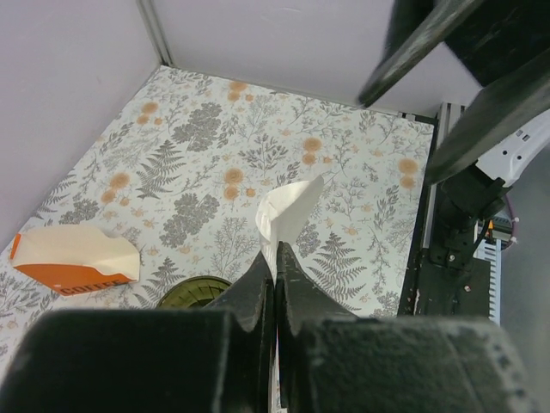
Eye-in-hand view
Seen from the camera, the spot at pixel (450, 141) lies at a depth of 12cm.
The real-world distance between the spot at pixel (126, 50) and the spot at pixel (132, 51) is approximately 2cm.
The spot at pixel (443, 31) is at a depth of 10cm.
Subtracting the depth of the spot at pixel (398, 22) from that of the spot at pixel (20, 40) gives 43cm.
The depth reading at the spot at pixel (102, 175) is 71cm.
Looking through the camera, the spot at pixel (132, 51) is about 81cm away.
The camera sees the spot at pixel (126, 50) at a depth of 79cm.
